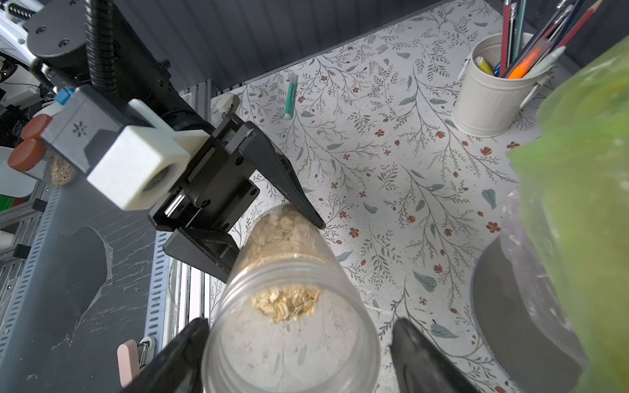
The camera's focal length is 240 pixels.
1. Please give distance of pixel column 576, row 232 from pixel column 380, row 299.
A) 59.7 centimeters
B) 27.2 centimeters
B
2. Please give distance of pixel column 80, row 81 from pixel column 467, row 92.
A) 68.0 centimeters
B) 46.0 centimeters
B
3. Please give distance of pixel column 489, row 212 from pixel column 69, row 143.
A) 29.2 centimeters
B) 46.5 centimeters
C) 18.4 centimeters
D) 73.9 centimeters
B
